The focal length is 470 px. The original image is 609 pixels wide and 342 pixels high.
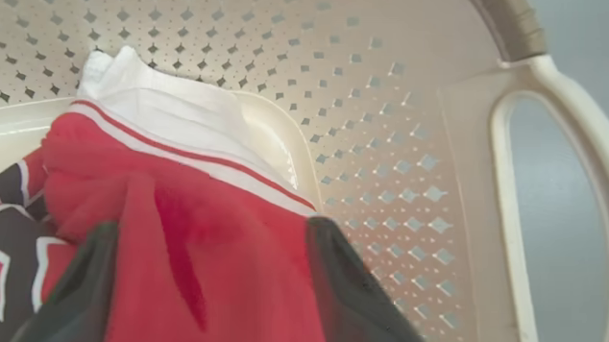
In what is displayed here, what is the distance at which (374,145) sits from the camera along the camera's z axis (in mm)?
170

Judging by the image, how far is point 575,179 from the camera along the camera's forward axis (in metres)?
0.36

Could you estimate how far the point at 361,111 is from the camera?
0.563 ft

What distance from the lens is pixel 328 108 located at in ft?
0.60

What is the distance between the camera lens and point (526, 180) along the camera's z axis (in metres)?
0.34

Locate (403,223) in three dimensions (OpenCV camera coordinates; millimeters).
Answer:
(32, 17, 164)

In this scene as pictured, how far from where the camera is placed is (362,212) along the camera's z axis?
178 mm

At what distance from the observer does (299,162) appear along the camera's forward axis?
204 millimetres

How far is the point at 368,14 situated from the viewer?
0.495 ft

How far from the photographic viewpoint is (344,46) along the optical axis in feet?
0.54
